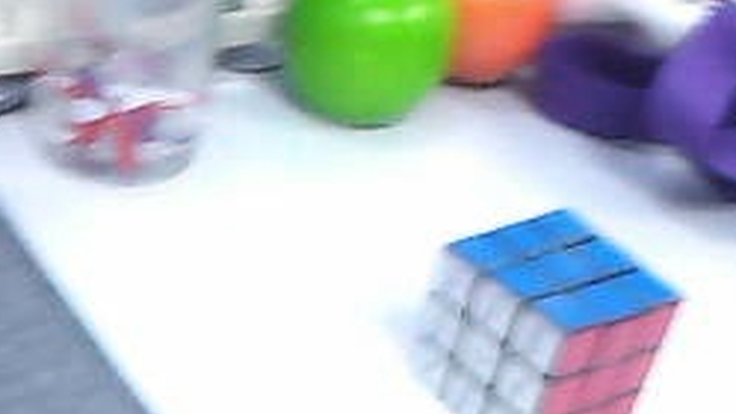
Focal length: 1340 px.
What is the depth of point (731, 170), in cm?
58.1
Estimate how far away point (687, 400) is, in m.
0.491
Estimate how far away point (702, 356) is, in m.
0.516
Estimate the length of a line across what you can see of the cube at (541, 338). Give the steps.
True span ≈ 8.3 cm
Edges: (442, 263), (633, 407)
Span in pixels = √((633 - 442)² + (407 - 263)²) = 239 px
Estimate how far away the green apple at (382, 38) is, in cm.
61.7
